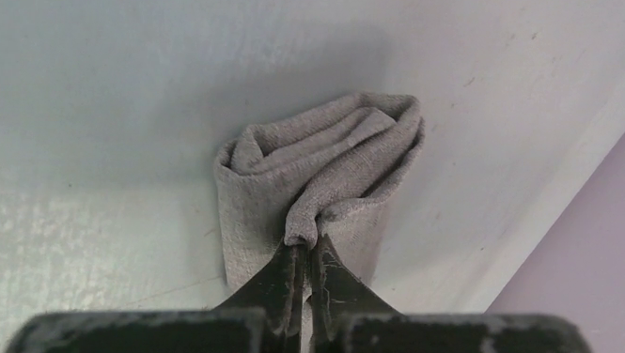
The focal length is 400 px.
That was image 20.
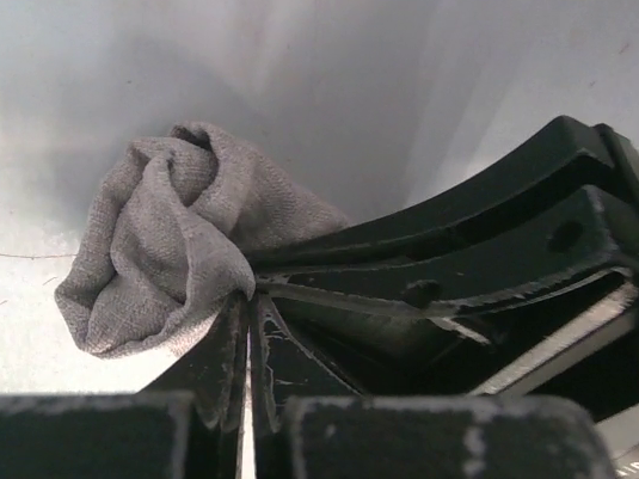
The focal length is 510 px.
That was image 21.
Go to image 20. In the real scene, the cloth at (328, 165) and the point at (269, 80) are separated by 0.039 m, point to point.
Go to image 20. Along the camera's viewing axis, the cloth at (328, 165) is 0.150 m out.
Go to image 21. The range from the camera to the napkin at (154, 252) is 0.130 m.
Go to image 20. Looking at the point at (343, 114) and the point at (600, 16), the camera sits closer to the point at (343, 114).
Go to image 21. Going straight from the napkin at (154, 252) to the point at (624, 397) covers 0.110 m.
